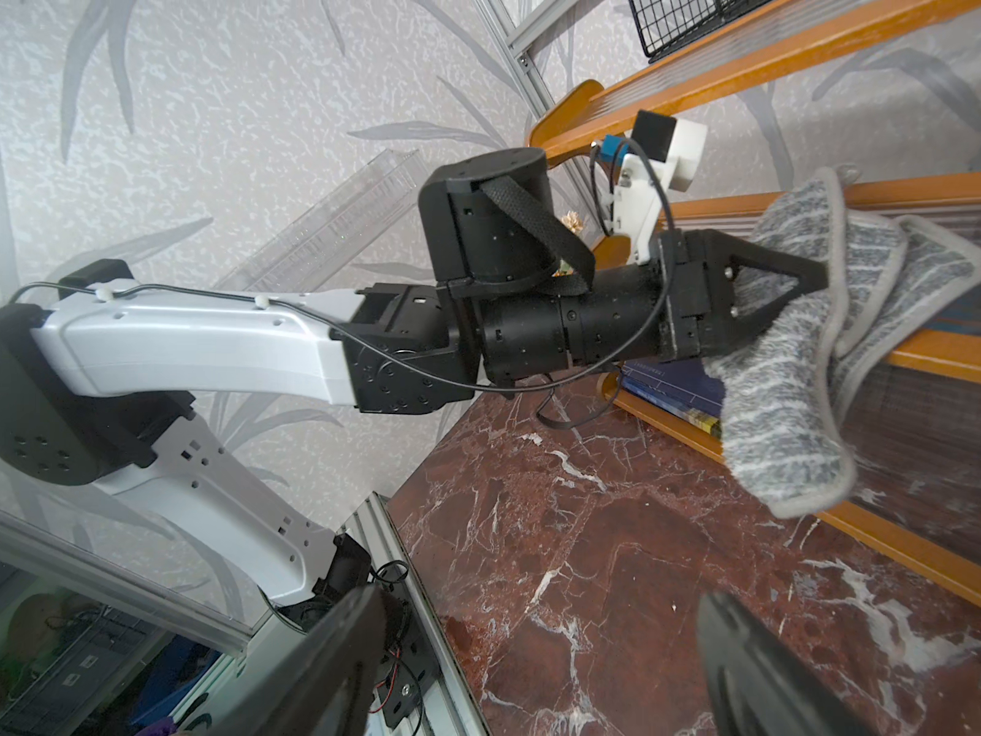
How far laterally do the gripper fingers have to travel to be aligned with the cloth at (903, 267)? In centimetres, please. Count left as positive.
-20.1
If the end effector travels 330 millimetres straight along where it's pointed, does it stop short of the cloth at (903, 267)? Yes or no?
no
